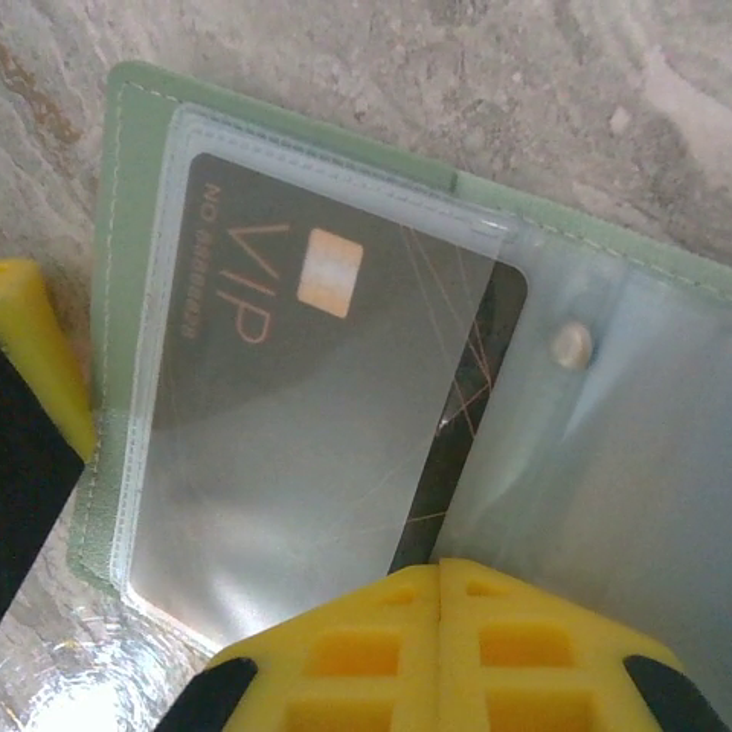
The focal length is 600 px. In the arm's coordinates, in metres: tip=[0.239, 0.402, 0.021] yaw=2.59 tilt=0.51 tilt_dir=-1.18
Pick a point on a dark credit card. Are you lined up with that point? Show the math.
Dark credit card: pixel (324, 351)
Spot straight below the gripper: (445, 584)
Offset right in the picture: about -0.019 m
Offset up in the picture: about 0.038 m
Picture right, in the arm's axes = (cos(yaw), sin(yaw)) = (cos(2.59), sin(2.59)) = (-0.852, 0.524)
Picture up, in the arm's axes = (-sin(yaw), cos(yaw)) = (-0.524, -0.852)
Move = offset right * picture right + offset up * picture up = -0.019 * (-0.852, 0.524) + 0.038 * (-0.524, -0.852) = (-0.004, -0.042) m
Goal = tip + move = (0.239, 0.402) + (-0.004, -0.042) = (0.235, 0.360) m
Distance to move = sqrt((-0.004)^2 + (-0.042)^2) = 0.042 m
Lined up (within 0.02 m)? 0.042 >= 0.02, so no
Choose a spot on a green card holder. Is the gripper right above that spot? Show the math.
Green card holder: pixel (122, 229)
Spot straight below the gripper: (445, 584)
Offset right in the picture: about -0.062 m
Offset up in the picture: about 0.059 m
Picture right, in the arm's axes = (cos(yaw), sin(yaw)) = (cos(2.59), sin(2.59)) = (-0.852, 0.524)
Picture up, in the arm's axes = (-sin(yaw), cos(yaw)) = (-0.524, -0.852)
Move = offset right * picture right + offset up * picture up = -0.062 * (-0.852, 0.524) + 0.059 * (-0.524, -0.852) = (0.022, -0.083) m
Goal = tip + move = (0.239, 0.402) + (0.022, -0.083) = (0.261, 0.319) m
Distance to move = sqrt(0.022^2 + (-0.083)^2) = 0.086 m
Lined up (within 0.02 m)? 0.086 >= 0.02, so no
